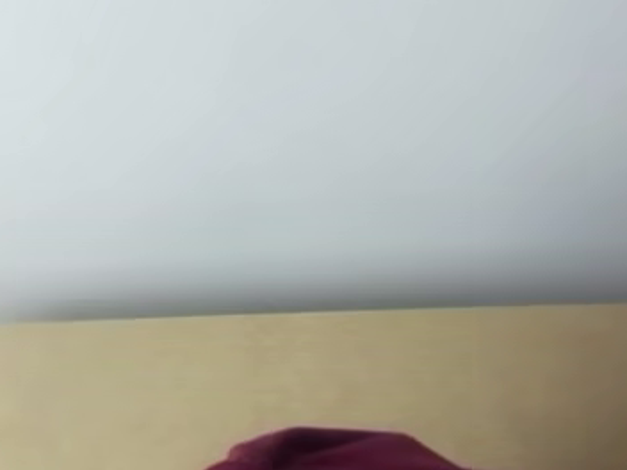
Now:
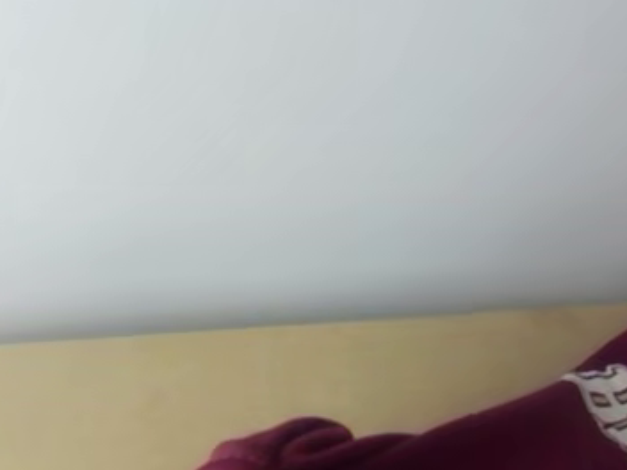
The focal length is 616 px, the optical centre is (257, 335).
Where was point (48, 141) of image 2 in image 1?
[201, 81]
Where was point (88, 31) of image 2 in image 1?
out of view
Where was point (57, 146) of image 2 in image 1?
[211, 87]
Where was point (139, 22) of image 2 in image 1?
out of view
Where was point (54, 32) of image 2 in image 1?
out of view
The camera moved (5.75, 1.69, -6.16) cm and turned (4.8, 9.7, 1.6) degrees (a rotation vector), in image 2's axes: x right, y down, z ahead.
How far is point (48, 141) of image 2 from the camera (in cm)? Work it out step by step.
Same point in image 1: (201, 81)
Lens distortion: too large to triangulate
Depth ≈ 45.8 cm
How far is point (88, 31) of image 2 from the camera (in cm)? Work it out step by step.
Same point in image 1: out of view, so can't triangulate
Depth ≈ 41.0 cm
